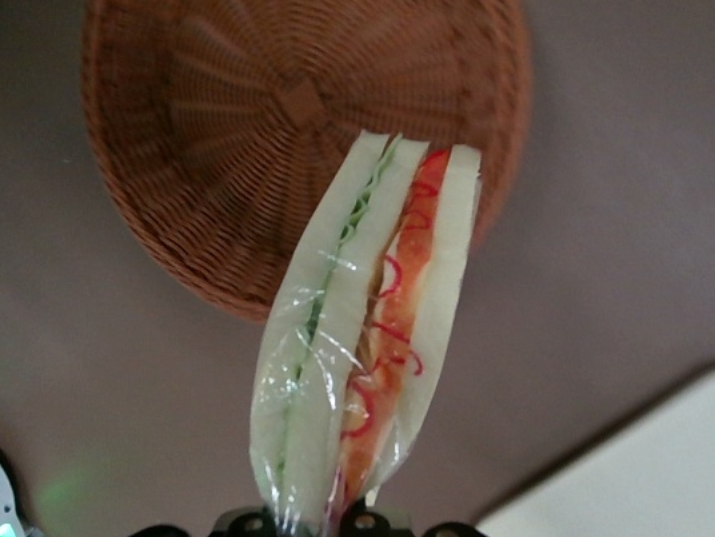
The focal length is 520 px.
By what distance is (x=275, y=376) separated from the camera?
134 mm

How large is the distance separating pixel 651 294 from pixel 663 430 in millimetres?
98

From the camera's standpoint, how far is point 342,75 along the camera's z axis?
1.138ft

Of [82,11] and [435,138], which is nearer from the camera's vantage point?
[435,138]

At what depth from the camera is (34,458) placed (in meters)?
0.539

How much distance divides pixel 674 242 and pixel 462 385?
0.574 ft

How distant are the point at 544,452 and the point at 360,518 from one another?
0.313 metres

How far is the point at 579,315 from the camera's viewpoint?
349 millimetres

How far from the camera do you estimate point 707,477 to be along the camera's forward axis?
0.346 m

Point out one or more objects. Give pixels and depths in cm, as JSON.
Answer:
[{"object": "sandwich", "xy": [358, 338], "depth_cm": 13.6}]

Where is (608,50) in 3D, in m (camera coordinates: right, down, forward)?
(0.151, -0.131, 0.304)

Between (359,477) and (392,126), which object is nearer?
(359,477)

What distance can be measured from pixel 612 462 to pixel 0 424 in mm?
577

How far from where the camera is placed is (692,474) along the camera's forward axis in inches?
13.70

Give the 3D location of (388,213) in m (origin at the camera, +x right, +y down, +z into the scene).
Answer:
(0.009, -0.016, 0.154)

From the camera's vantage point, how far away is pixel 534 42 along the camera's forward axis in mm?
315

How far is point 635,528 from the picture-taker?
1.215ft

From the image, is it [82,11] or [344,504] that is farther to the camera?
[82,11]
